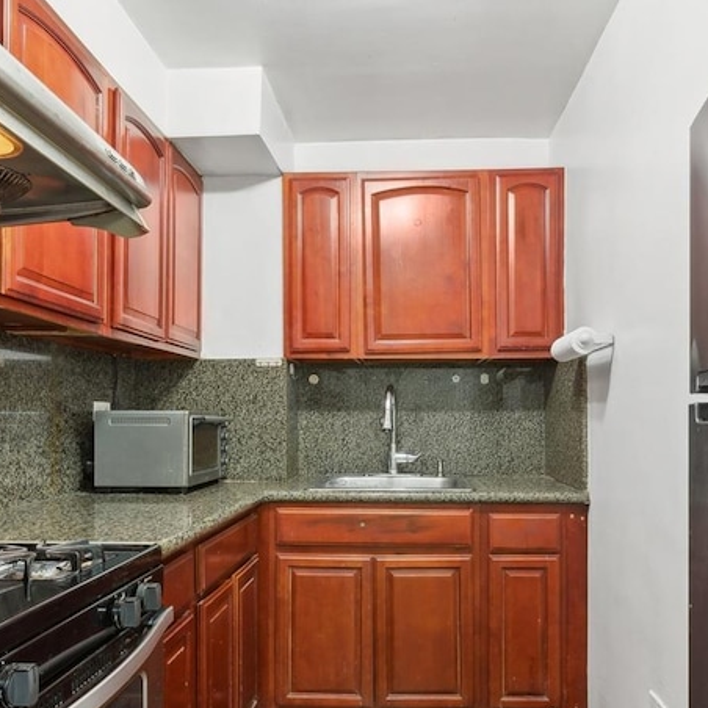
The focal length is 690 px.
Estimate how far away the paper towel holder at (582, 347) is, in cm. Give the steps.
Opposite edges: (550, 348), (614, 342)
True size ≈ 20.3 cm
Apparent size = √((614 - 550)² + (348 - 342)²) = 64 px
Distance = focal length · true size / apparent size = 690 · 20.3 / 64 = 218.9 cm
